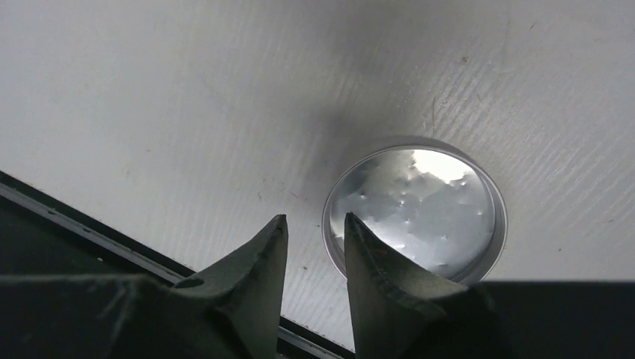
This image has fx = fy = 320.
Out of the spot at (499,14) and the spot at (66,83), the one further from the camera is the spot at (66,83).
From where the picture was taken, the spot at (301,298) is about 196 millimetres away.
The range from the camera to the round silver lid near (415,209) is 162 millimetres.
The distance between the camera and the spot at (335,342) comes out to 203 millimetres.
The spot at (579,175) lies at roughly 142 millimetres from the camera.
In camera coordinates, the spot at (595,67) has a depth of 128 millimetres.
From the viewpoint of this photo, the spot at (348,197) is 167 millimetres away.
